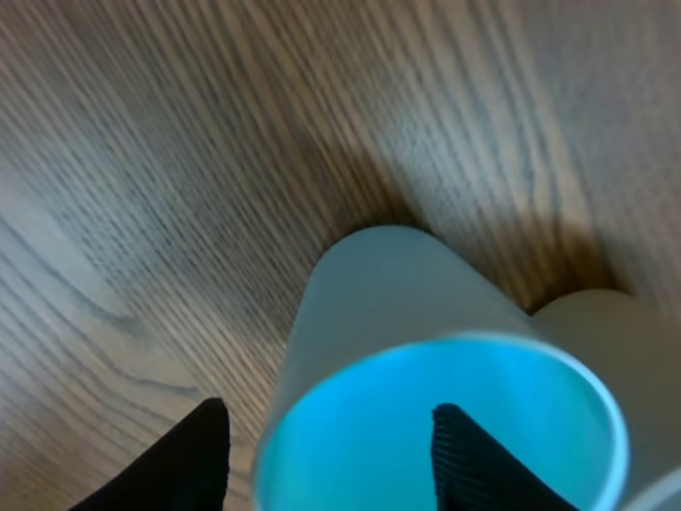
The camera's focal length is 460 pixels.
[request] What's the depth to the spot at [589, 171] in cm? Tell me briefly.
[reply] I'd estimate 15.4 centimetres.
[request] How far into the scene is the spot at [305, 110], counting from the camera in cm? Tell me briefly.
[reply] The depth is 14.3 centimetres.
[request] Can you tell me whether the spot at [115, 399] or the spot at [458, 151] is closer to the camera? Tell me briefly.
[reply] the spot at [458, 151]
